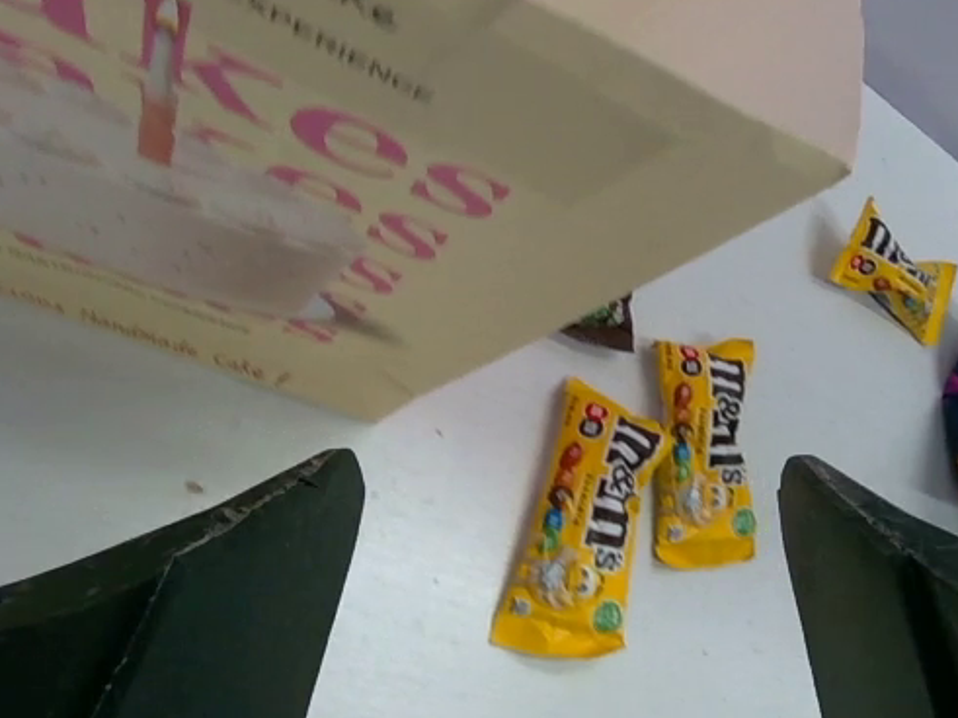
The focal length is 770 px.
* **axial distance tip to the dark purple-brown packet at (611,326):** 21 centimeters
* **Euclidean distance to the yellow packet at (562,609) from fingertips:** 22 centimeters
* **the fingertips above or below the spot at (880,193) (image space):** below
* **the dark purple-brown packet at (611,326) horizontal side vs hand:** right
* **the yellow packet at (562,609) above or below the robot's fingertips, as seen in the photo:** below
